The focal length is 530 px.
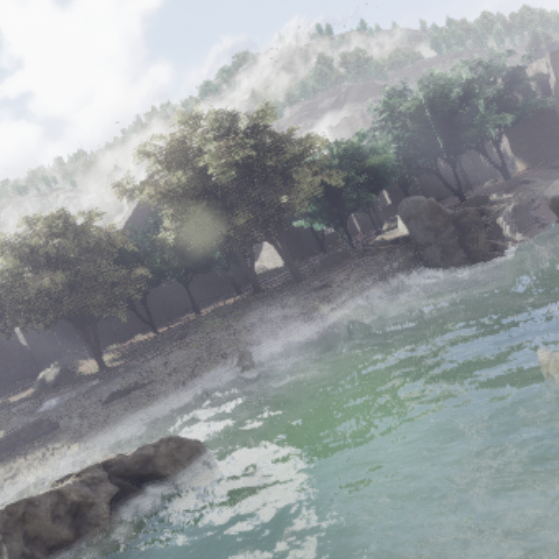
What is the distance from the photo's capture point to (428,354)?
18.5 metres

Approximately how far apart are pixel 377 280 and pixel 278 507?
2001 centimetres

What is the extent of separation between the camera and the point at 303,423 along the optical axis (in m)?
16.1

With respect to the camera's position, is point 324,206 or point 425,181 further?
point 425,181

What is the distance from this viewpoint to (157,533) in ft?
38.8

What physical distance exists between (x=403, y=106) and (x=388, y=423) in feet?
118

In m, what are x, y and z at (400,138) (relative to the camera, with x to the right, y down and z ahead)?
(9.93, -11.86, 45.41)

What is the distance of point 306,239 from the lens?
5513 cm

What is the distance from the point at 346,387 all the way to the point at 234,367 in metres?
5.93

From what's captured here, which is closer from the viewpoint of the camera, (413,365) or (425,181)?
(413,365)

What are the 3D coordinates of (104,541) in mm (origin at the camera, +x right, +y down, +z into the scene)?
(-3706, 5492, 10754)

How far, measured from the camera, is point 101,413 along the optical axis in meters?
20.1

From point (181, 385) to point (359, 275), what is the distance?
588 inches

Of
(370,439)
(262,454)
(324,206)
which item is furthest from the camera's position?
(324,206)

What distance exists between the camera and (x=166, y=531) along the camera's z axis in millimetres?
12038

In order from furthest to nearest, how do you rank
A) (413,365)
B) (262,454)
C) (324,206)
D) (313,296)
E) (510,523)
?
(324,206), (313,296), (413,365), (262,454), (510,523)

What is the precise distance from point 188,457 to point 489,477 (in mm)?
6593

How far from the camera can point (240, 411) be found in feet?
60.0

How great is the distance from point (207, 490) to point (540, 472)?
7.36 meters

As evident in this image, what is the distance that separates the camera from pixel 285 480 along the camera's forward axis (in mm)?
13030

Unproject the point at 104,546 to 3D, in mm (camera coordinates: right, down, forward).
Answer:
(-3693, 5576, 10717)

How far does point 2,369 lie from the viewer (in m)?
34.5
